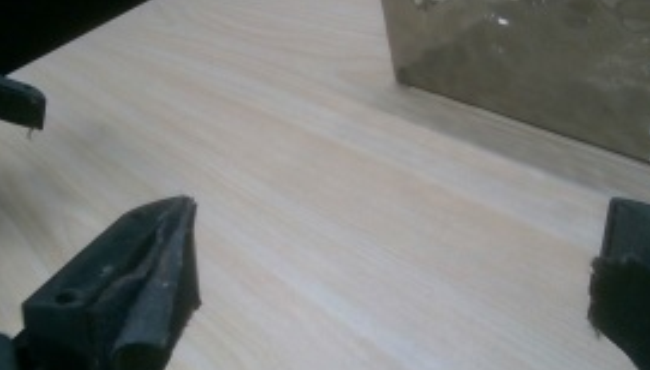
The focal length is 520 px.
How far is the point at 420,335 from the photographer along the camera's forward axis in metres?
0.191

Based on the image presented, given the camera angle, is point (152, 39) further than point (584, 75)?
Yes

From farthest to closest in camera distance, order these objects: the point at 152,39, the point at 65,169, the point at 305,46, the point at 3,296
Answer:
the point at 152,39 → the point at 305,46 → the point at 65,169 → the point at 3,296

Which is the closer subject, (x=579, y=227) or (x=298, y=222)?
(x=579, y=227)

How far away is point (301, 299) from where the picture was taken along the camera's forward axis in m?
0.216

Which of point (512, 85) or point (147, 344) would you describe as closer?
point (147, 344)

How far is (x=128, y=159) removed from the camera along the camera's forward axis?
1.060 ft

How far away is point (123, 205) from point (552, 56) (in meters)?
0.230

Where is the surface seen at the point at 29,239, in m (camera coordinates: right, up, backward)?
(-0.160, -0.029, -0.289)

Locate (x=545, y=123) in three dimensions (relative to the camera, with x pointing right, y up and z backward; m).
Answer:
(0.106, 0.029, -0.245)

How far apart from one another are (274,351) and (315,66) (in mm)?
209

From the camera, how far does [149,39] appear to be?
0.452 metres

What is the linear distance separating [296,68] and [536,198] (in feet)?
0.628

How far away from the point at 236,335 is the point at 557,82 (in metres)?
0.173

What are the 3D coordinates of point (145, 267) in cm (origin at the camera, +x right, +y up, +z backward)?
(-2.6, -1.2, -7.7)

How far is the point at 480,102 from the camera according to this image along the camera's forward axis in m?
0.267

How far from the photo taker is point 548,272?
7.70 inches

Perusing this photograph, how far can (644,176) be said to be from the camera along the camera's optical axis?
0.710 feet

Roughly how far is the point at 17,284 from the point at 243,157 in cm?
12.9

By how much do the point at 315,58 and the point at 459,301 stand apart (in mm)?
216

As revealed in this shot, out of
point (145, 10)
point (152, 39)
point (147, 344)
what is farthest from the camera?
point (145, 10)

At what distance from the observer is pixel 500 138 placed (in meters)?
0.256

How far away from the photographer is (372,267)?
218 mm
